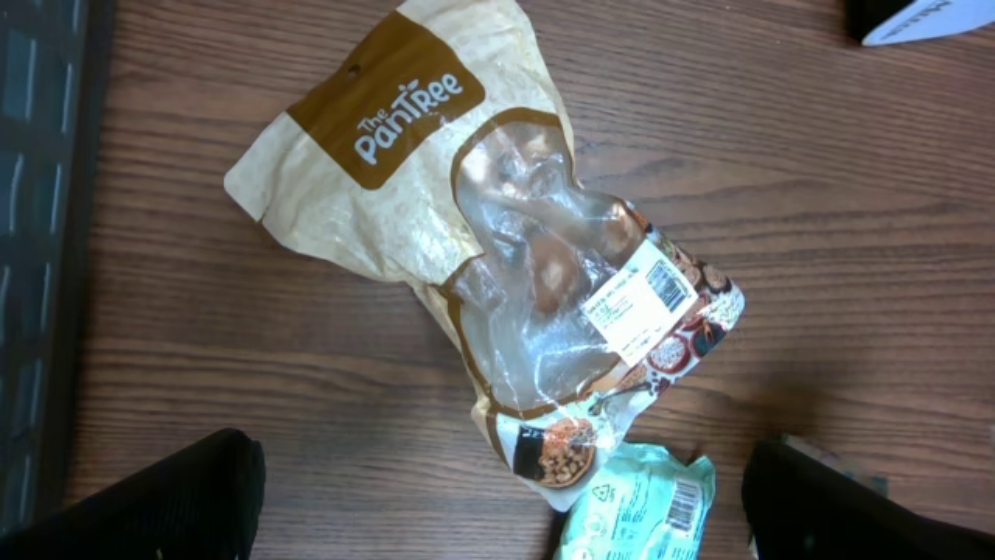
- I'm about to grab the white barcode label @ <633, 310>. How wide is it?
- roughly 2 inches
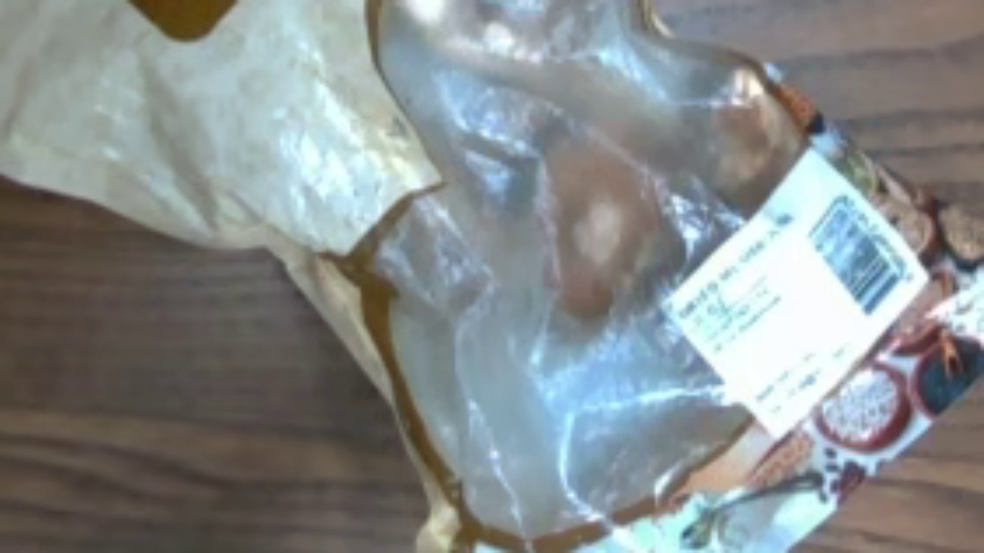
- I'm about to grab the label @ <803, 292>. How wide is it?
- roughly 2 inches
